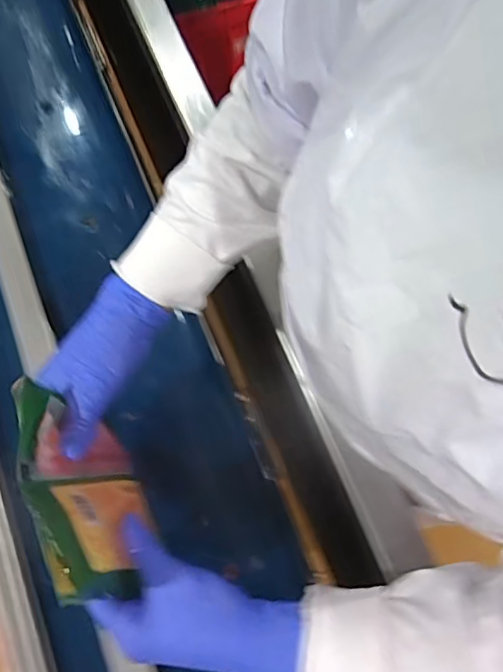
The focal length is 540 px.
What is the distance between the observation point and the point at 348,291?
0.224m

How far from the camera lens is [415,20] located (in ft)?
0.598

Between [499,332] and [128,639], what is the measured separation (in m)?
0.299

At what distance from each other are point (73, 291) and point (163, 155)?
644mm

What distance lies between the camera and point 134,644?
340mm

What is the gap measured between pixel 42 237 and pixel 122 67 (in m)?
0.633

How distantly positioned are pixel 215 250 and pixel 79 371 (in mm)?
130

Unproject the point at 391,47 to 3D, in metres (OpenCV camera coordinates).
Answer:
(0.050, -0.104, 0.193)

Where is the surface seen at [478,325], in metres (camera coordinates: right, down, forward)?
(0.077, -0.004, 0.182)

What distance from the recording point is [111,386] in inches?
15.14

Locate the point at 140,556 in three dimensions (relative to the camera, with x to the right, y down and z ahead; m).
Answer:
(-0.073, 0.146, 0.359)

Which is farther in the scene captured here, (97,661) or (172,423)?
(172,423)

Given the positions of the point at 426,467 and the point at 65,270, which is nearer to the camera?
the point at 426,467

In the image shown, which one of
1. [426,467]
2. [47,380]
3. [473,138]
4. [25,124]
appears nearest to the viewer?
[473,138]

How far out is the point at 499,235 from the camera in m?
0.168

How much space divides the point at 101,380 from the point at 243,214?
156 millimetres

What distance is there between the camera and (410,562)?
1.765 ft

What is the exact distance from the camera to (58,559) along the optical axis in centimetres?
30.3

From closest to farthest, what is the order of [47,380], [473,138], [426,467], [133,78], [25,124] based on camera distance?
[473,138], [426,467], [47,380], [25,124], [133,78]

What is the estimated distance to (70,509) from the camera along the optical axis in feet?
1.077

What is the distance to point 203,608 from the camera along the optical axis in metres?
0.342

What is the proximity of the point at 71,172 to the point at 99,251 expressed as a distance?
9.9 cm

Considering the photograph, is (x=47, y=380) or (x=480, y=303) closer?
(x=480, y=303)
